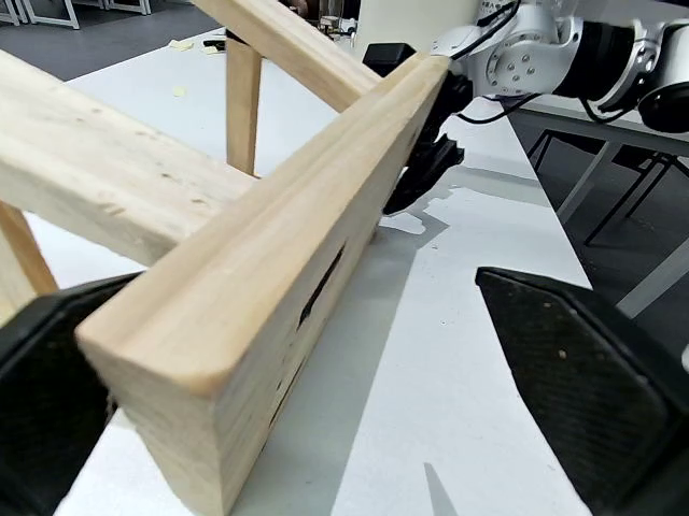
Of point (452, 52) and point (258, 269), the lower depth value goes to point (258, 269).
The real-world distance between point (258, 269) and point (47, 302) is approximately 3.9 cm.
Relative to the camera, point (374, 324) sits at a depth of 23.0 cm.
In camera coordinates, point (151, 445) has a depth of 9.0 cm.
Of point (616, 96) and point (47, 302), the shallower in depth is point (47, 302).
The camera is separated from point (398, 241) by 30.3 cm.
distance from point (151, 445) to point (452, 52) is roughly 35.7 cm
